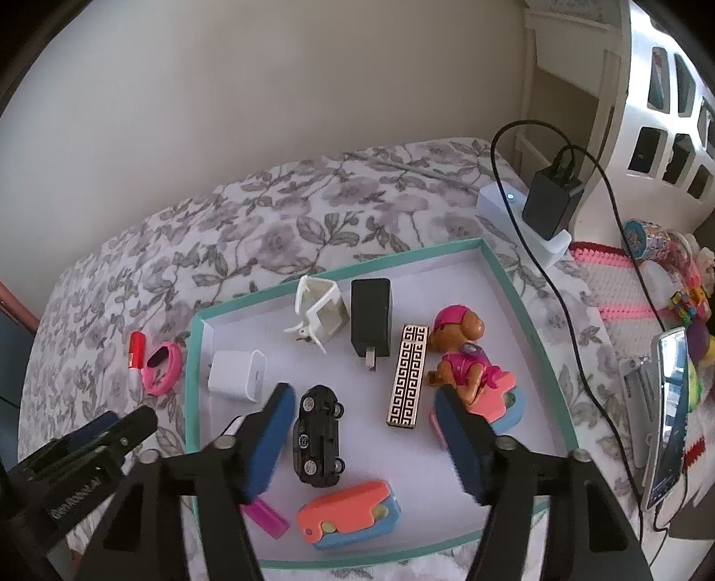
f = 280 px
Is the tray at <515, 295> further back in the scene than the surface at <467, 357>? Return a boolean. true
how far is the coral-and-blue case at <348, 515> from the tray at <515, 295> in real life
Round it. roughly 21 centimetres
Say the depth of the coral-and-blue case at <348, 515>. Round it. roughly 13 centimetres
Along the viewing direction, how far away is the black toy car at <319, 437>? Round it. roughly 16 centimetres
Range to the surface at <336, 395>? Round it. roughly 20 centimetres
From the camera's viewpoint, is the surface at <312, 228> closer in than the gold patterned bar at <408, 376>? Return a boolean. false
